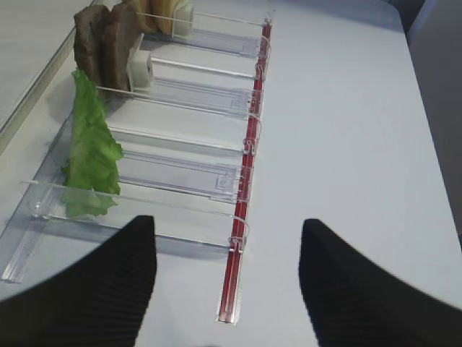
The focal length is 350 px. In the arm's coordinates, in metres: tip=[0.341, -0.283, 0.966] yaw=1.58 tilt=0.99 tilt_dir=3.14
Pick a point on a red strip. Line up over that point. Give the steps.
Red strip: pixel (249, 163)
Going straight down, the gripper lands at: (225, 329)
Error right in the image ≈ 0.022 m
Error up in the image ≈ 0.152 m
Image right, in the arm's axes = (cos(yaw), sin(yaw)) = (cos(1.58), sin(1.58)) = (-0.009, 1.000)
Image up, in the arm's axes = (-sin(yaw), cos(yaw)) = (-1.000, -0.009)
Move = error right × image right + error up × image up = 0.022 × (-0.009, 1.000) + 0.152 × (-1.000, -0.009) = (-0.152, 0.021) m
Target = tip + move = (0.341, -0.283) + (-0.152, 0.021) = (0.189, -0.262) m
Distance to move = √((-0.152)² + 0.021²) = 0.153 m
Lined up to begin with (within 0.02 m)? 0.153 ≥ 0.02, so no
